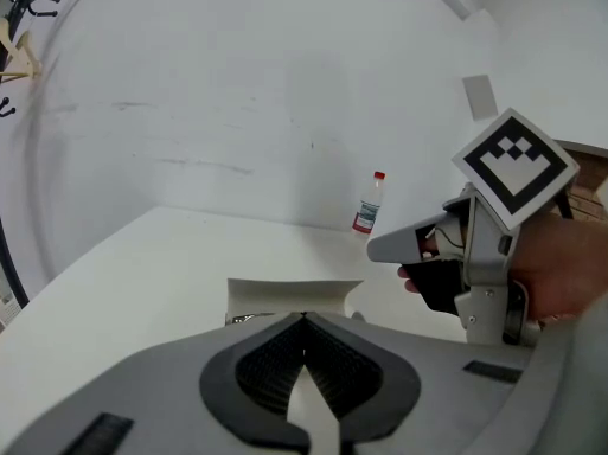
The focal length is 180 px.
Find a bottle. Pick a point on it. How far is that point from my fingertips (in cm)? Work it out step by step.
Where the fingertips would meet: pixel (315, 300), depth ~ 11.0 cm
Bottle: pixel (371, 198), depth ~ 52.1 cm
Ahead = object depth - fingertip depth = 52.1 - 11.0 = 41.1 cm
Right of the fingertips ~ 20.0 cm
Down from the fingertips ~ -11.6 cm
Total distance = sqrt(ahead**2 + right**2 + down**2) = sqrt(41.1**2 + 20.0**2 + (-11.6)**2) = 47.2 cm
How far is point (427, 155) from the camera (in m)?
0.655
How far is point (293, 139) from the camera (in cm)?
50.8
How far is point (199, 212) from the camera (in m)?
0.485
